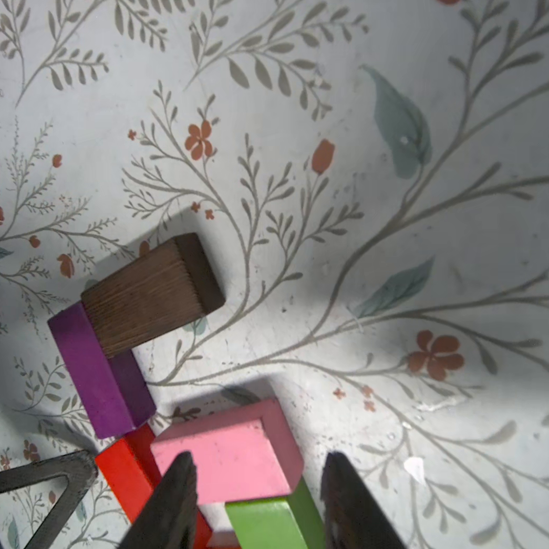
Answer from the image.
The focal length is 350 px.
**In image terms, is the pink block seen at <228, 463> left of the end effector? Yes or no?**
Yes.

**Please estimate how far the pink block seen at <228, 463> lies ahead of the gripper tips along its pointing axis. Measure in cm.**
Around 2.6 centimeters to go.

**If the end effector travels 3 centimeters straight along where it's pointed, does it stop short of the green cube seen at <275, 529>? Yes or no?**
No.

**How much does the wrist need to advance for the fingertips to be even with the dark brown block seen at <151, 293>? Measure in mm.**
Around 54 millimeters forward.

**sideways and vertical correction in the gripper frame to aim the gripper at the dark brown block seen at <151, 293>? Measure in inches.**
Go 1.7 inches left and 0.8 inches up.

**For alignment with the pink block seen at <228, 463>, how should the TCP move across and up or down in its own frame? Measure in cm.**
Go 1.4 centimeters left and 3.2 centimeters down.

